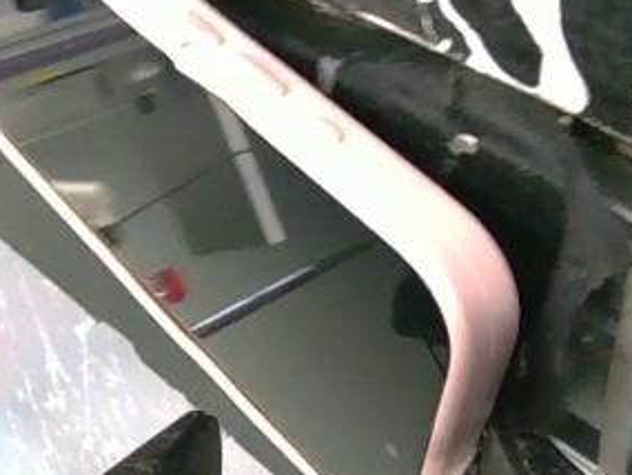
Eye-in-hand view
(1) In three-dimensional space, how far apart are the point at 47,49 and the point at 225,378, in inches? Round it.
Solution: 3
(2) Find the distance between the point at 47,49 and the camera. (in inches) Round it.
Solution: 8
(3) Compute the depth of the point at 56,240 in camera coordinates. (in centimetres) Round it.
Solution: 27
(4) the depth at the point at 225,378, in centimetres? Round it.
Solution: 19
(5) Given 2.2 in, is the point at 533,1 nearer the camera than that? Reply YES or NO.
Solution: NO
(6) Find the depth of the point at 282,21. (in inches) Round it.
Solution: 6
